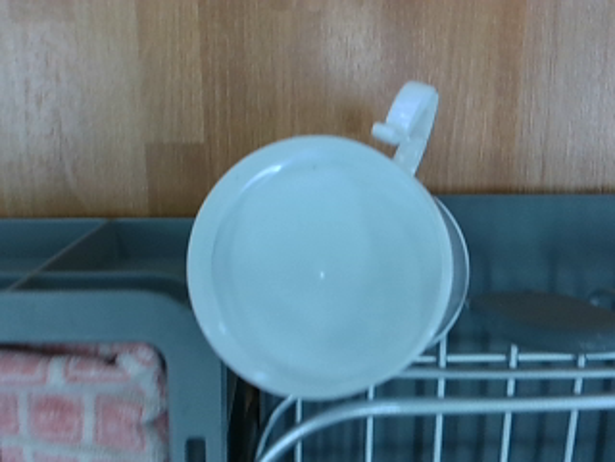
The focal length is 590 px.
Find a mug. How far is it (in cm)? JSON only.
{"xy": [327, 264], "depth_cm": 15.1}
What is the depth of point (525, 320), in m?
0.168
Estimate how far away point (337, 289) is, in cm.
15.1
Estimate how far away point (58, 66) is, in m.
0.262
